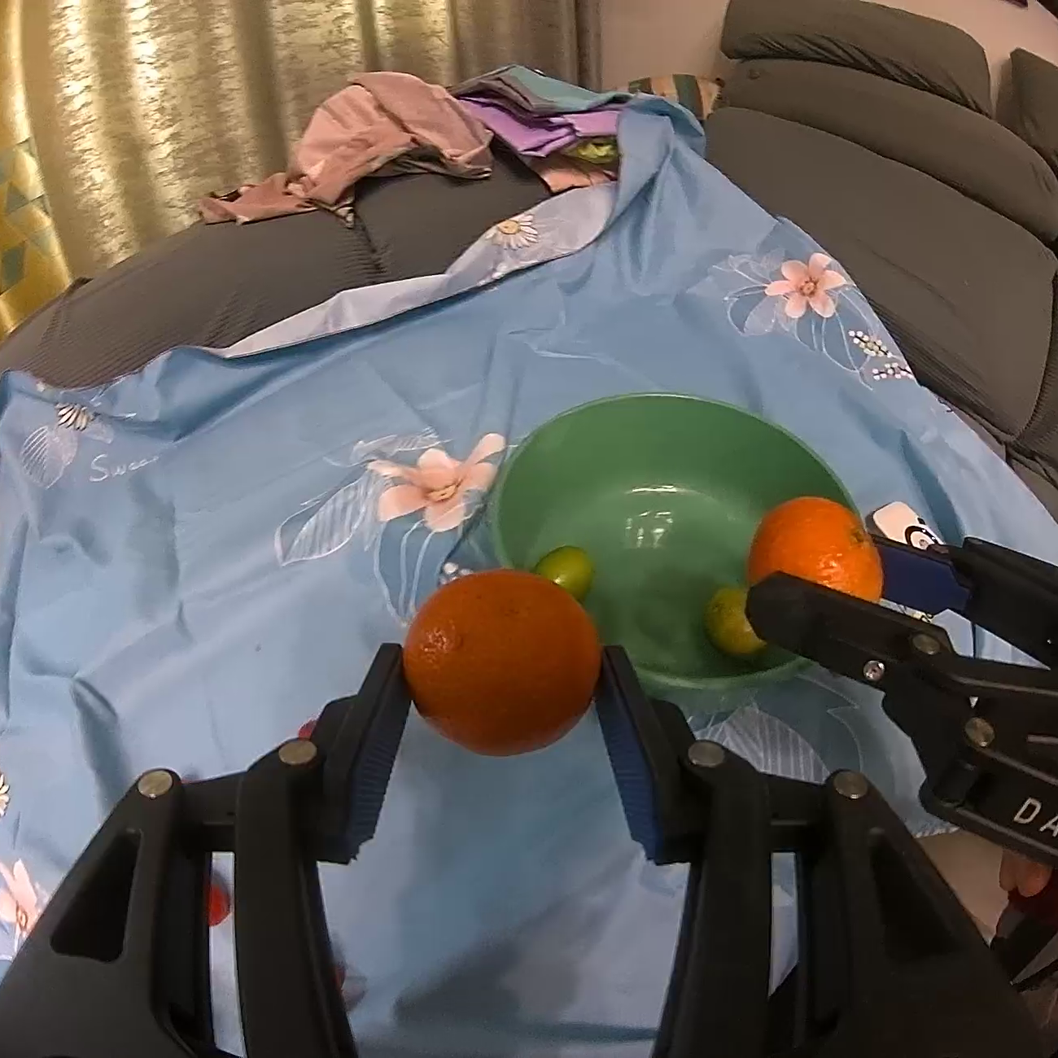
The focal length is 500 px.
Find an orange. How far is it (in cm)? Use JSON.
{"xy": [500, 652], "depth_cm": 9.9}
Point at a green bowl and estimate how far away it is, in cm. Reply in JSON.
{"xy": [662, 487], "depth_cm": 34.1}
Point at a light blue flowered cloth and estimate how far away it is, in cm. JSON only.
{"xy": [183, 556], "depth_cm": 33.2}
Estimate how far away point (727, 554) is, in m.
0.307
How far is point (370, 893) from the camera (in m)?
0.195
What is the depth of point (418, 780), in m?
0.236
